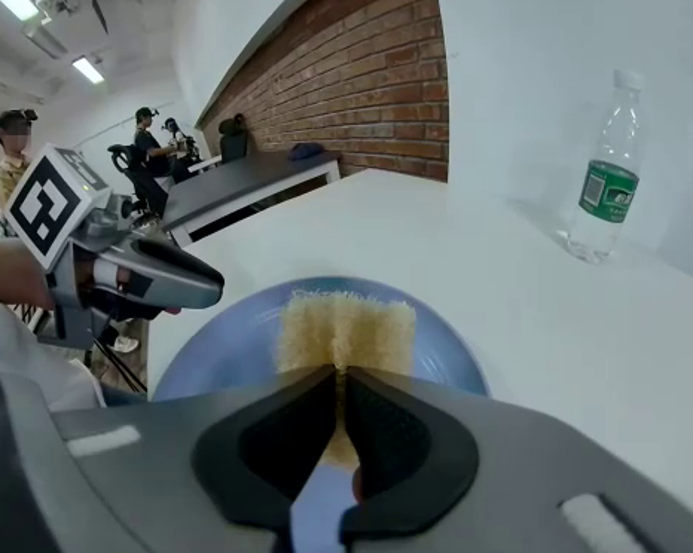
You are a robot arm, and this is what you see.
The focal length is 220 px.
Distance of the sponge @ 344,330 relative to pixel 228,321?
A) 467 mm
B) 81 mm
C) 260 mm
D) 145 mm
D) 145 mm
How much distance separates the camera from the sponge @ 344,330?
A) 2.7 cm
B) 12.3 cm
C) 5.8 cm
B) 12.3 cm
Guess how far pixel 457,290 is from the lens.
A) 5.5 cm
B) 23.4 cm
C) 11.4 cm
B) 23.4 cm
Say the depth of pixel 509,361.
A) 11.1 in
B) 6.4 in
B) 6.4 in
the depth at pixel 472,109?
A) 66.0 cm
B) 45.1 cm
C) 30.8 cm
C) 30.8 cm
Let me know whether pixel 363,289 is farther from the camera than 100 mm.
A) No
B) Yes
B) Yes
